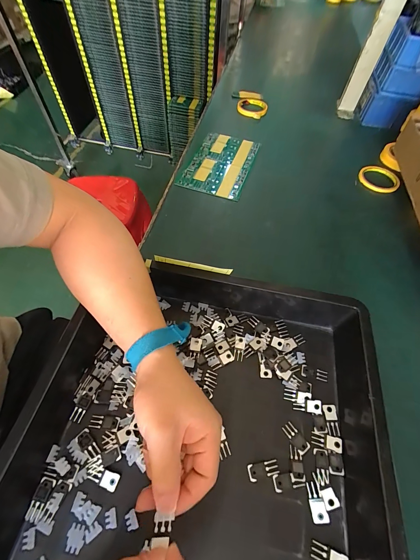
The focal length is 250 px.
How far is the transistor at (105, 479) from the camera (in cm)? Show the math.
Edges: (87, 473), (117, 486)
Real size ≈ 3.6 cm
Size in the image = √((117 - 87)² + (486 - 473)²) = 33 px
Distance = focal length · real size / size in the image = 250 · 3.6 / 33 = 27.3 cm
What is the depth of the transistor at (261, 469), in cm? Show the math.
Edges: (248, 474), (278, 467)
Real size ≈ 3.7 cm
Size in the image = √((278 - 248)² + (474 - 467)²) = 31 px
Distance = focal length · real size / size in the image = 250 · 3.7 / 31 = 29.8 cm
